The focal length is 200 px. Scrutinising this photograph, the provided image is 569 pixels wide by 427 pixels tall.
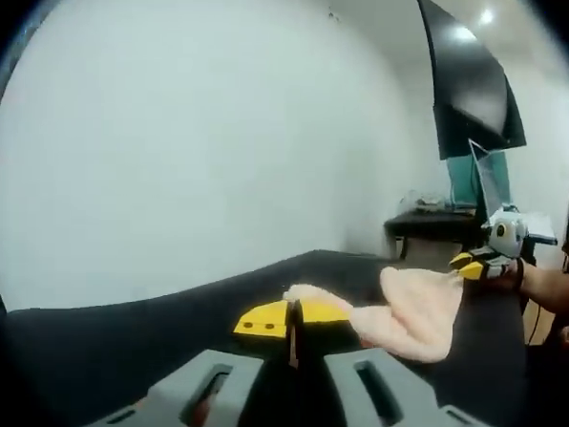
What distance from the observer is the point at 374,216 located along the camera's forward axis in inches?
41.16

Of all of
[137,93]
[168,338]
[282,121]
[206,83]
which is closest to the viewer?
[168,338]

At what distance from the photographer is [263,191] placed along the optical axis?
62.6cm

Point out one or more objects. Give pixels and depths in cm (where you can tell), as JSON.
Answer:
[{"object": "dark panel", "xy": [466, 76]}, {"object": "plain white wall", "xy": [189, 134], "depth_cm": 46.8}, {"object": "black table", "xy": [151, 325], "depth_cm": 28.0}]

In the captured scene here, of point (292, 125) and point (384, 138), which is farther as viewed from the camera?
point (384, 138)

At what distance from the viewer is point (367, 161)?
38.92 inches

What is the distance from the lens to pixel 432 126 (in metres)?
1.455

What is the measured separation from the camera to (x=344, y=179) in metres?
0.872

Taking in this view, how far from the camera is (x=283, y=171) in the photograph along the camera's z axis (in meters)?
0.670

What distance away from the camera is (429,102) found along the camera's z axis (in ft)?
4.439

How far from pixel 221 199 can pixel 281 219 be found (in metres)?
0.219

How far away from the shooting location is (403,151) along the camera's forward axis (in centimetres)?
133.7

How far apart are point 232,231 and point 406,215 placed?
125.7 centimetres

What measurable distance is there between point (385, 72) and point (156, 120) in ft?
5.695

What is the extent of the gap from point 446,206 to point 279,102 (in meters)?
1.532

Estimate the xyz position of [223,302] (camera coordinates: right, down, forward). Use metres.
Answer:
(-0.132, 0.192, 0.395)

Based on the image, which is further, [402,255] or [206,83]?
[402,255]

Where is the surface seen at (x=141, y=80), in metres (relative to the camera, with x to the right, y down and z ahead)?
(-0.387, -0.354, 0.352)
